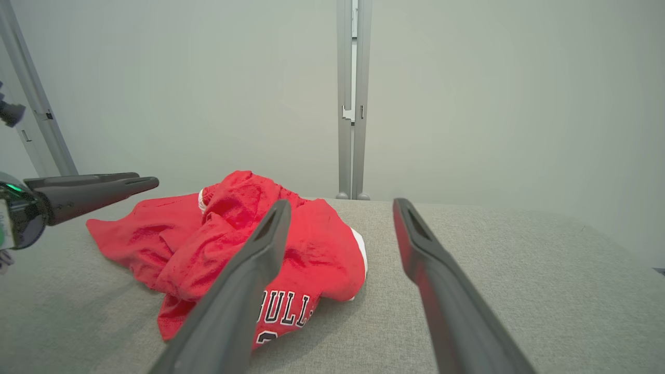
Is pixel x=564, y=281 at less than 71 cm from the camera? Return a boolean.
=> true
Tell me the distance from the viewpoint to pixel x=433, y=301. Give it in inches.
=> That's 2.7 in.
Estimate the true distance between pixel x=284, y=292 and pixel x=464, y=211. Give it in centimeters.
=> Roughly 36.2 cm.
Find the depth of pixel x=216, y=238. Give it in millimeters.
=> Looks like 244 mm.
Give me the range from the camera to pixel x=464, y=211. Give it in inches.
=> Roughly 17.6 in.
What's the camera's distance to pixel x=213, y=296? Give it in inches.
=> Maybe 2.6 in.
